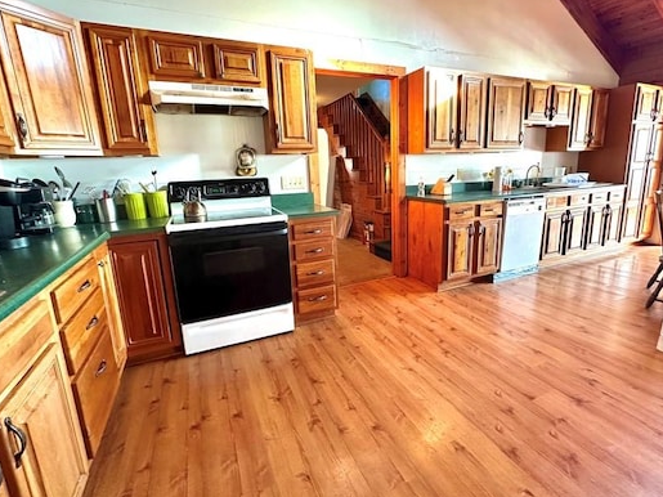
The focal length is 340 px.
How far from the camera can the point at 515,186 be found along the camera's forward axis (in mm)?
4094

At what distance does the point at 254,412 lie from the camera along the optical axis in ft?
6.16

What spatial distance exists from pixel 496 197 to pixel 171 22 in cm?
317

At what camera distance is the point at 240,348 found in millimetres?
2529

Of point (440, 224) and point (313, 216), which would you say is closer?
point (313, 216)

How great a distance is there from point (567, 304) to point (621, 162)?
2.61 m

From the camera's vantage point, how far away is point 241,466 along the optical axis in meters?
1.56

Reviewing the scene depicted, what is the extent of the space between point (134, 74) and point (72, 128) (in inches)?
20.2

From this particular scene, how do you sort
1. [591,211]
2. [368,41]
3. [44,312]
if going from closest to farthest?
1. [44,312]
2. [368,41]
3. [591,211]

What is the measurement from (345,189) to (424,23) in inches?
117

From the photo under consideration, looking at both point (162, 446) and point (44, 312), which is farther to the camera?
point (162, 446)

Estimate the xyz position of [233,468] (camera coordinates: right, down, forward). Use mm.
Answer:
(-420, 961, 1558)

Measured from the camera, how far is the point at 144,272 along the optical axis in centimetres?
223

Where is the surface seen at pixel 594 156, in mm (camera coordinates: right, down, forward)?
(3646, -1277, 4349)

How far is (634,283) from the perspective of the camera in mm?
3238

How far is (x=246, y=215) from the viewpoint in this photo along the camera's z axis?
2519 mm

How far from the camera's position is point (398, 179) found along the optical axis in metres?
3.52

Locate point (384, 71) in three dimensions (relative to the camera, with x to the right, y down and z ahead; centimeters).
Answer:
(53, -173, 318)

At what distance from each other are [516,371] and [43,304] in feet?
7.75

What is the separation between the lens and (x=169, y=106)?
7.90 ft

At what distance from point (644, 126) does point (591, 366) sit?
3879 millimetres

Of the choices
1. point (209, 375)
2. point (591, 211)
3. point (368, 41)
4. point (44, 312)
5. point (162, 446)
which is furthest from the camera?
point (591, 211)
